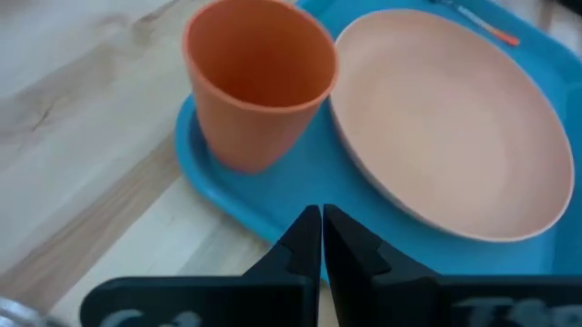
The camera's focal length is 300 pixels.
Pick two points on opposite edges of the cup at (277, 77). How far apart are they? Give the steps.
True span ≈ 7.8 cm
Edges: (194, 96), (337, 64)
Span in the image = √((337 - 194)² + (96 - 64)²) = 147 px
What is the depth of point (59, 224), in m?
0.186
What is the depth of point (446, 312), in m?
0.036
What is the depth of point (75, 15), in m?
0.261
